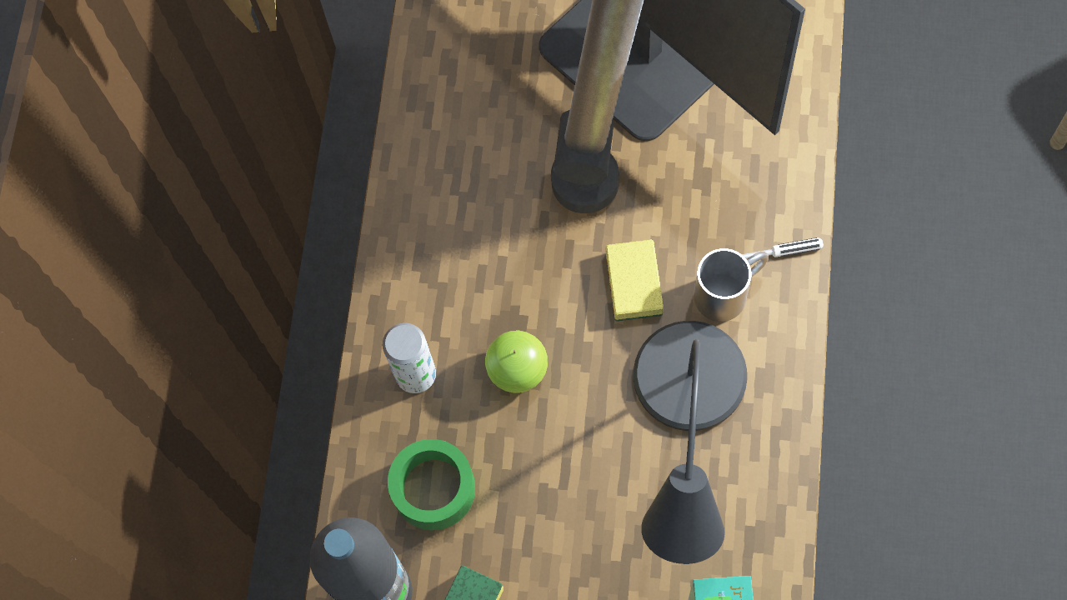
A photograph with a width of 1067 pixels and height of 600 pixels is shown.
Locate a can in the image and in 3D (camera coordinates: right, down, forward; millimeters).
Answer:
[409,357], at (-150, 70, 2041)

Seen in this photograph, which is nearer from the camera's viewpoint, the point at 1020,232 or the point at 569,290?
the point at 569,290

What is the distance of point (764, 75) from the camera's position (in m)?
2.01

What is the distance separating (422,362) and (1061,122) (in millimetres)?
1559

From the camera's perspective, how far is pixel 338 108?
3.26 m

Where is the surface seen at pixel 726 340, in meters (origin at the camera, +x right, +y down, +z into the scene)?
(0.247, 0.052, 2.151)

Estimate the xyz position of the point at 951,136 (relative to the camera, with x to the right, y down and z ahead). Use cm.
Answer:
(79.1, -31.0, 318.5)

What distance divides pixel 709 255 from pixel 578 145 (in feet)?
0.71

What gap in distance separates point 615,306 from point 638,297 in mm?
31

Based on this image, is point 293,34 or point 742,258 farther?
point 293,34

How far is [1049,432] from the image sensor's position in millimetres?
2986

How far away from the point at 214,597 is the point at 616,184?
1.03 meters

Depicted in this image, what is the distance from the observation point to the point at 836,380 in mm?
3036

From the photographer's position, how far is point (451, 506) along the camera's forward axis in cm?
206.5

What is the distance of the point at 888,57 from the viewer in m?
3.25

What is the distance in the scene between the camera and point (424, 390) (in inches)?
85.03

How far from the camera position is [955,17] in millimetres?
3269

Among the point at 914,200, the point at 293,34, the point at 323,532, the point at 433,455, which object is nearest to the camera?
the point at 323,532

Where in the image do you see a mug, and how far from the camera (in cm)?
(725,282), 219.2 cm
